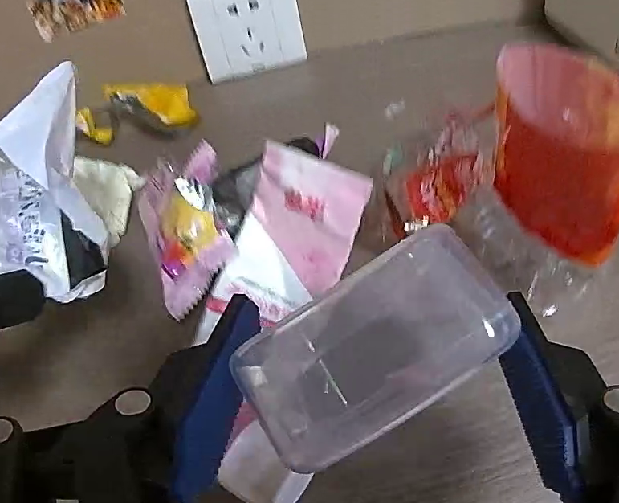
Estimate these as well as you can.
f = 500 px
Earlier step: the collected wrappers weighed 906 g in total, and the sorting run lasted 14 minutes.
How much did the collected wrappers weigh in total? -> 906 g
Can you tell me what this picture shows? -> A gripper is holding or closing around a clear plastic container above a surface scattered with wrappers and other packaging.
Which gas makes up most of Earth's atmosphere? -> Nitrogen
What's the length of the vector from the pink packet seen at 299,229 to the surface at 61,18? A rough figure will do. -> Approx. 0.30 m.
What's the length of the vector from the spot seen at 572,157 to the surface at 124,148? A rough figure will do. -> Approx. 0.32 m.
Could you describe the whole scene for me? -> A gripper with dark blue fingers is at a clear, rectangular plastic container in the foreground. Behind it, crumpled wrappers, pink and white packaging, clear plastic and a red-orange cup-like item lie on a greyish-brown surface. A white power outlet panel is at the back.
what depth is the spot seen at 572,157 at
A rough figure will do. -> Approx. 0.13 m.
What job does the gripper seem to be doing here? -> Picking up discarded packaging
